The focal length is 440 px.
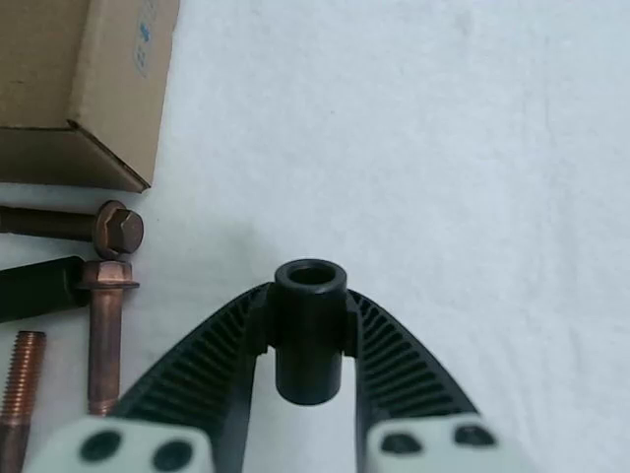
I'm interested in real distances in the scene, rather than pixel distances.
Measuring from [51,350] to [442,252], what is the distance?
0.473ft

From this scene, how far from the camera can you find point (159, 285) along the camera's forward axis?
0.530 ft

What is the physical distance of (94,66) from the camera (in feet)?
0.40

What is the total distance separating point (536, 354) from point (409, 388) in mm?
90

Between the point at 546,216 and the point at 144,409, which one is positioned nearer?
the point at 144,409

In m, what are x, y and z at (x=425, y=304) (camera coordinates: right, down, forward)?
(0.037, 0.025, 0.161)

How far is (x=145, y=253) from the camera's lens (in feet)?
0.54

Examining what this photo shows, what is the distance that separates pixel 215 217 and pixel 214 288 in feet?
0.09

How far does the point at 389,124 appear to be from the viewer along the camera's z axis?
0.571 feet

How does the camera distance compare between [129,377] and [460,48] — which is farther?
[460,48]

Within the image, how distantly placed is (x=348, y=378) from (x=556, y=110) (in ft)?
0.43

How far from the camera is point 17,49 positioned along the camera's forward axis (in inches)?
4.82

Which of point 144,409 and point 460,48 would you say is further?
point 460,48

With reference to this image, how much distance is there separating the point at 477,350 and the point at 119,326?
125 mm

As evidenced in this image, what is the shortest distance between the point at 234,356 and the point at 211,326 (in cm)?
1.3

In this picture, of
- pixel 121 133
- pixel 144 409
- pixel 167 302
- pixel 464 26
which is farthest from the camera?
pixel 464 26

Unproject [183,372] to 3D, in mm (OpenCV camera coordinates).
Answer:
(-30, 29, 94)

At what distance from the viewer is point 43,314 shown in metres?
0.15

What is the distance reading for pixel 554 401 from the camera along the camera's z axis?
155mm

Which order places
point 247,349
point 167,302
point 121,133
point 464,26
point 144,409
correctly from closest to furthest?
point 144,409 → point 247,349 → point 121,133 → point 167,302 → point 464,26

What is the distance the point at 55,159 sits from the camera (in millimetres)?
140

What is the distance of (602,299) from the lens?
162mm

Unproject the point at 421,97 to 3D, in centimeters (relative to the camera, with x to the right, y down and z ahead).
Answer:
(3.9, -5.5, 17.6)
